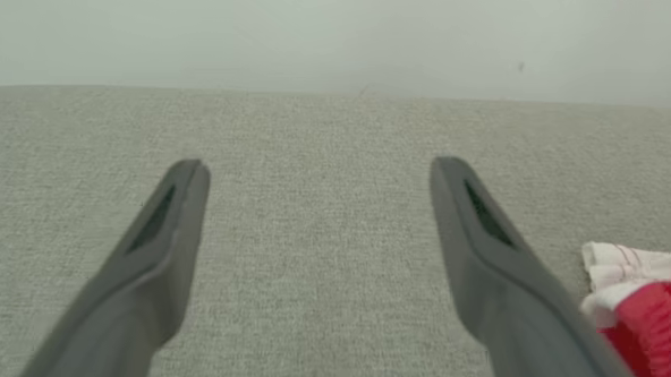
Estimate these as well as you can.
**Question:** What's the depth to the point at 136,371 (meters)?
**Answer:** roughly 0.074 m

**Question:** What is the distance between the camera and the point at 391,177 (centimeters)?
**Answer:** roughly 28.1 cm

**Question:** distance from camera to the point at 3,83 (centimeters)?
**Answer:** roughly 59.0 cm

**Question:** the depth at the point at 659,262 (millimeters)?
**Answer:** roughly 227 mm

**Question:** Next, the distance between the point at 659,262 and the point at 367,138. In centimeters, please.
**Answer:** roughly 14.7 cm

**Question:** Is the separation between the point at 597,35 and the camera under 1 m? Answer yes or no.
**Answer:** yes

